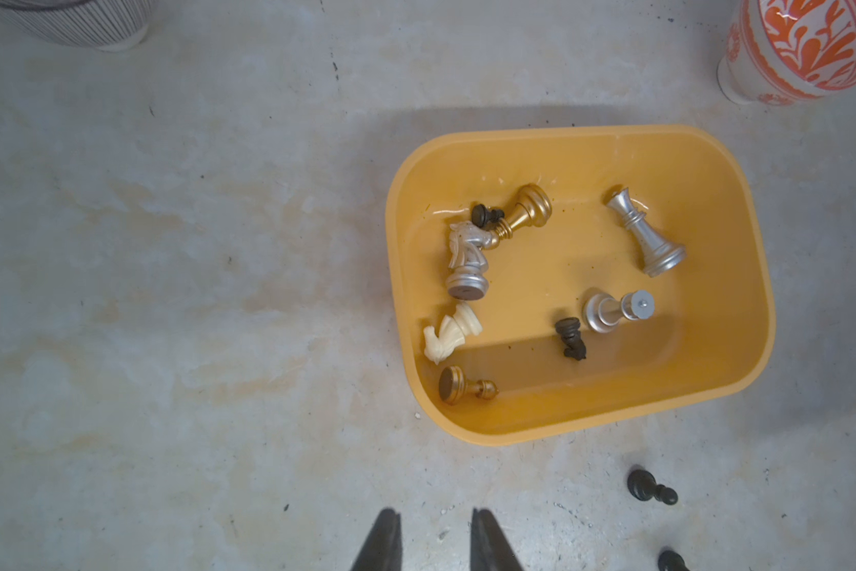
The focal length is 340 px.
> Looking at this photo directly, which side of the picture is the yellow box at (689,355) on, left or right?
right
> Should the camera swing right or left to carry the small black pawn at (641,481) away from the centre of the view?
left
